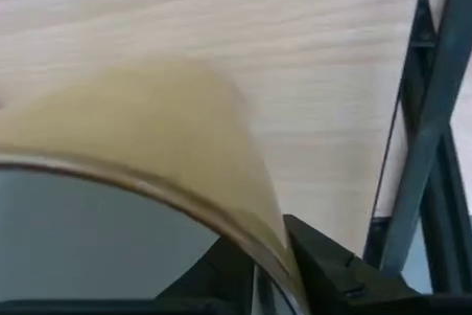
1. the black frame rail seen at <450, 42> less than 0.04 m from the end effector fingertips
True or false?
false
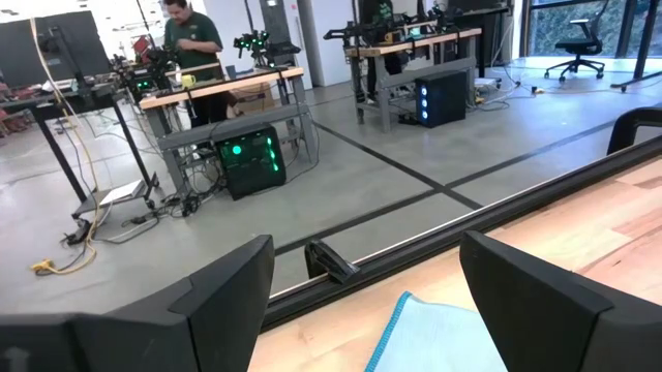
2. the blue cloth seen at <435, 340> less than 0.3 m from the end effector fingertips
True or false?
true
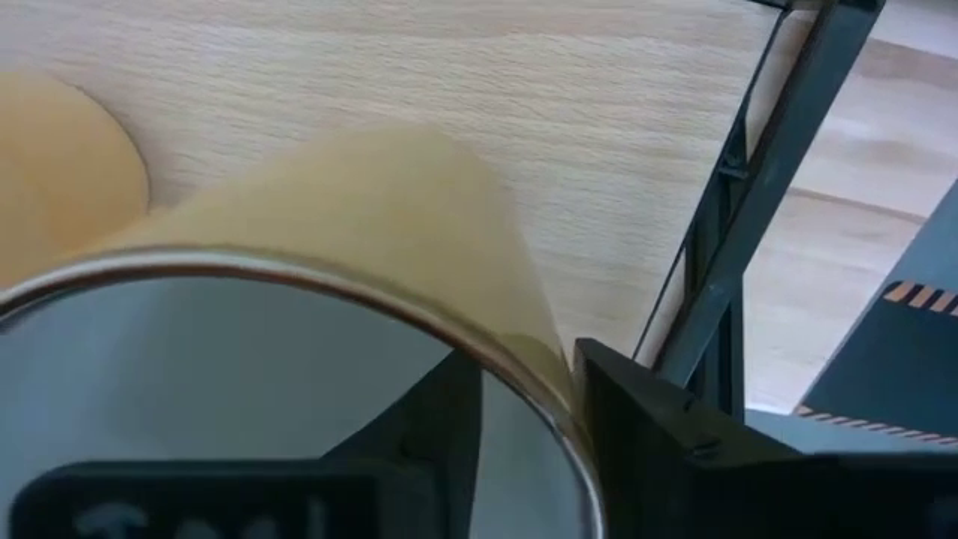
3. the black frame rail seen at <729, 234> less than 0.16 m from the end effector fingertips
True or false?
true
